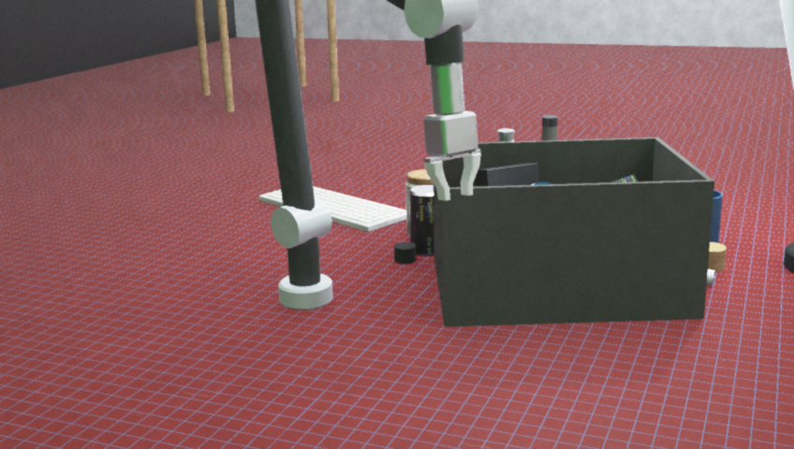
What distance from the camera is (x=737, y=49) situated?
171.75 inches

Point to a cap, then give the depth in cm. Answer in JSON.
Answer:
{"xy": [404, 253], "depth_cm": 171.9}

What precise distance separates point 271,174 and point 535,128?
0.86 m

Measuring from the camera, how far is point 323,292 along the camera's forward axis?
60.38 inches

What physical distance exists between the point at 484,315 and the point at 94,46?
338.4 cm

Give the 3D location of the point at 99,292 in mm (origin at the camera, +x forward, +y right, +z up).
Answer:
(1633, -514, -117)

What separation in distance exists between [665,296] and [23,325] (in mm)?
1005

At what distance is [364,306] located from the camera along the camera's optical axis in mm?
1541

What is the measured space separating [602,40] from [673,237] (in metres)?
3.43

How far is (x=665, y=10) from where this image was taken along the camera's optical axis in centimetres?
450.8

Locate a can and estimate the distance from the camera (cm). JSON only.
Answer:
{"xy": [421, 219], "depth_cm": 173.9}

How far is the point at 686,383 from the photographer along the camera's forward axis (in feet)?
4.12

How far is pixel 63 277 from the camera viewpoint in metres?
1.71

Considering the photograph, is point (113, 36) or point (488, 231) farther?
point (113, 36)

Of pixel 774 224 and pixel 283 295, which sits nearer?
pixel 283 295

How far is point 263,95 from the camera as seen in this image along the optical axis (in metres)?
3.50

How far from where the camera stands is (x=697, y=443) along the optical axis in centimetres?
111.2

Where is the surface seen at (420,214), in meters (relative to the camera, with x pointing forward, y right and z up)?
(1.737, 0.044, 0.018)

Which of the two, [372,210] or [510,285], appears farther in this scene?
[372,210]
